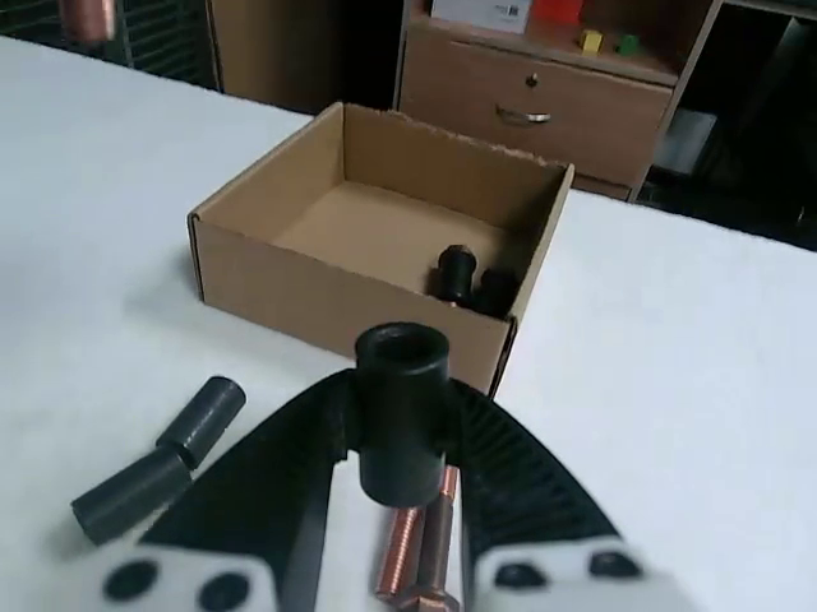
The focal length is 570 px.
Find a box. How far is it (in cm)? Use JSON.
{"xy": [384, 230], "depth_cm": 35.7}
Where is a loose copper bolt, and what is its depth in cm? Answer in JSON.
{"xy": [415, 550], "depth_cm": 20.1}
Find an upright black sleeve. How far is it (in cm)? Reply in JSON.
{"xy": [402, 384], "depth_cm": 11.6}
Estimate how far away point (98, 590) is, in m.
0.07
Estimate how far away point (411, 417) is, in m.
0.12
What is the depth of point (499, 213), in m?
0.37
